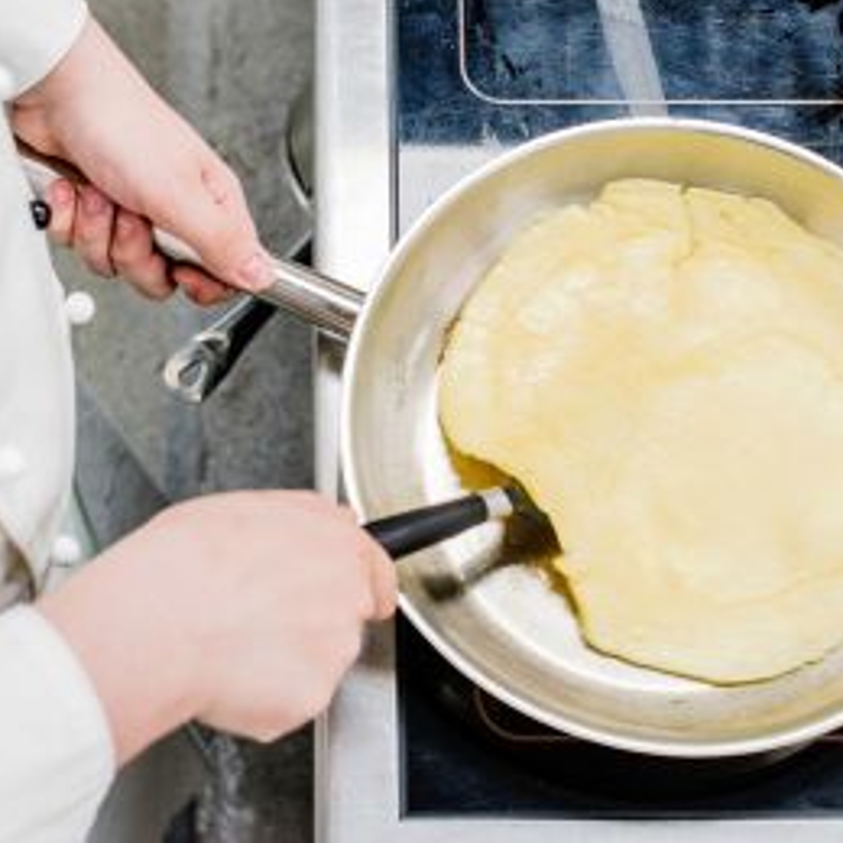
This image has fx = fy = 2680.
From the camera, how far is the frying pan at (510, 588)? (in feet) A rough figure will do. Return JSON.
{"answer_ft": 4}
